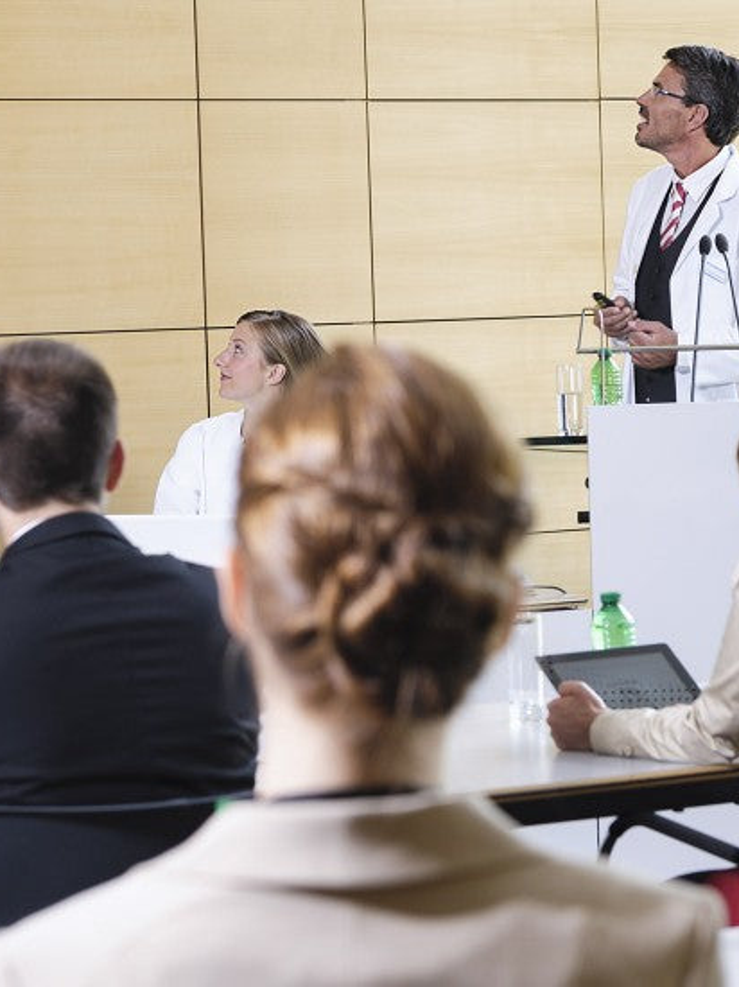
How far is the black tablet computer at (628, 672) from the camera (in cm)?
317.6
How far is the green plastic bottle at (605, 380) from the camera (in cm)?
503.1
